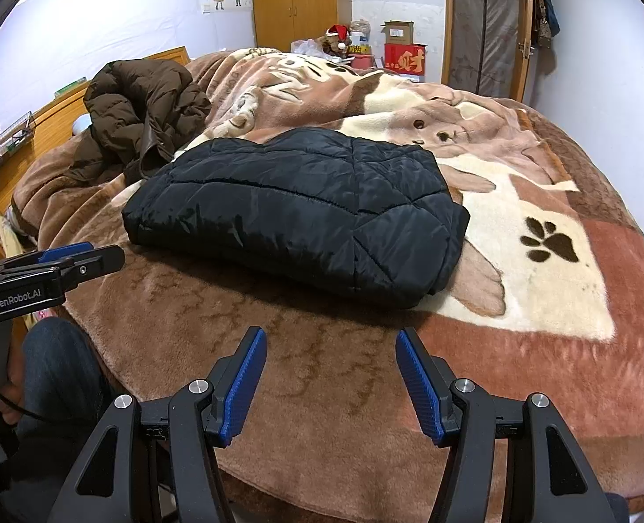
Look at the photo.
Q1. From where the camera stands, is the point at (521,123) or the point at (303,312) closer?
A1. the point at (303,312)

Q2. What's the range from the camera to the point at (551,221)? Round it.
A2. 36cm

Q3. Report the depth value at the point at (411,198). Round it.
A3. 31cm

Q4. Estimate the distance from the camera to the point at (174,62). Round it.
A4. 60cm

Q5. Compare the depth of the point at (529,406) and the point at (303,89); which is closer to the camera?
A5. the point at (529,406)

